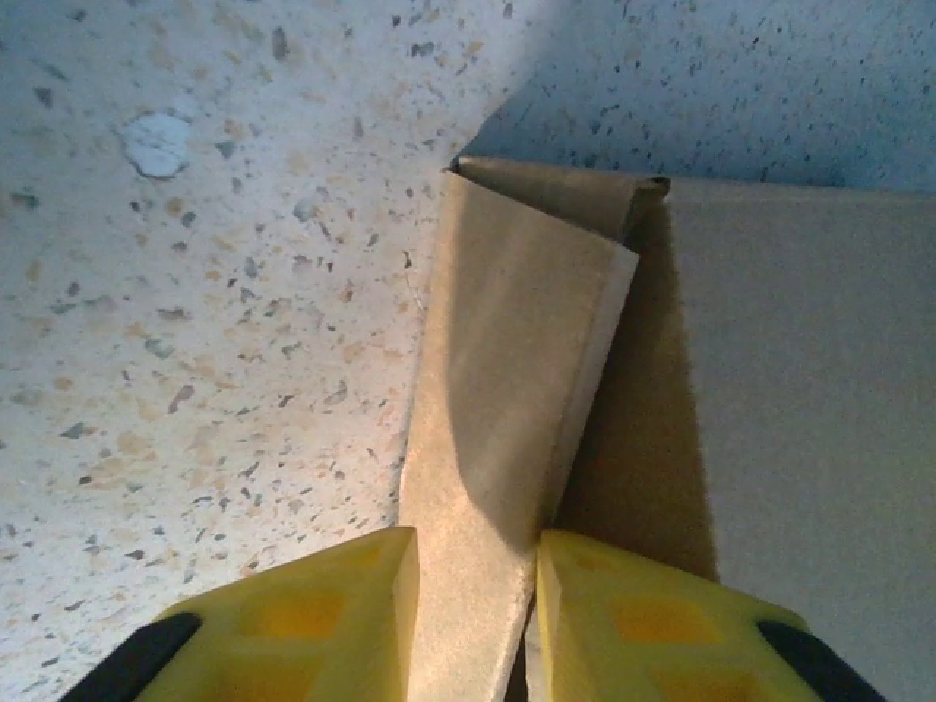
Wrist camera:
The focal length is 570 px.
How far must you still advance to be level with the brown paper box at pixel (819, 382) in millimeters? 15
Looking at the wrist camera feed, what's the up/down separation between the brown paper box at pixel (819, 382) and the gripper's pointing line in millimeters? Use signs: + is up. +25
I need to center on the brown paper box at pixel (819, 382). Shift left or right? right
